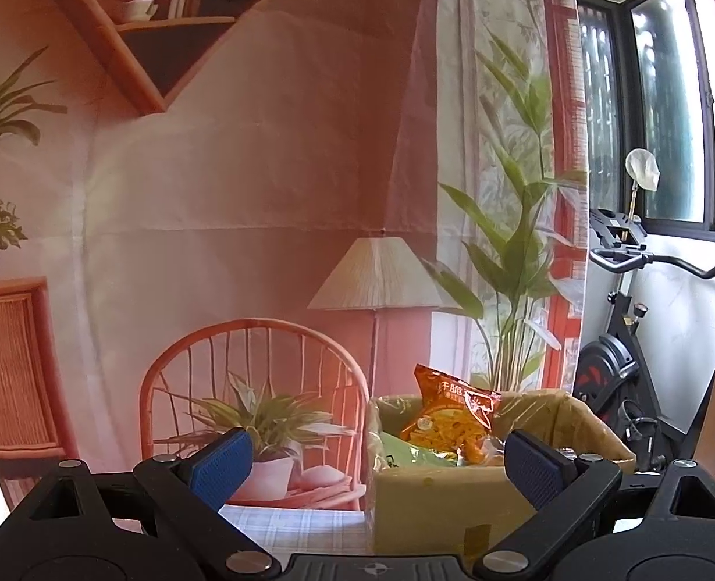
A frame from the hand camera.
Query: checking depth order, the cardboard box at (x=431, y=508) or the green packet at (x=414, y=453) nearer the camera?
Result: cardboard box
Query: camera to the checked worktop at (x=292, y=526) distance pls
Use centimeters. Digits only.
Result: 61.2
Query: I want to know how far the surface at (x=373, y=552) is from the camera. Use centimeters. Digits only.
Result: 41.2
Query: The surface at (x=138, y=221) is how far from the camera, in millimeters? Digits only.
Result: 599
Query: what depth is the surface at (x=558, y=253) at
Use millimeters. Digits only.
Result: 842
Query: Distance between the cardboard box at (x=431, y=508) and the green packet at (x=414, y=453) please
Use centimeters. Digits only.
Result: 8.2
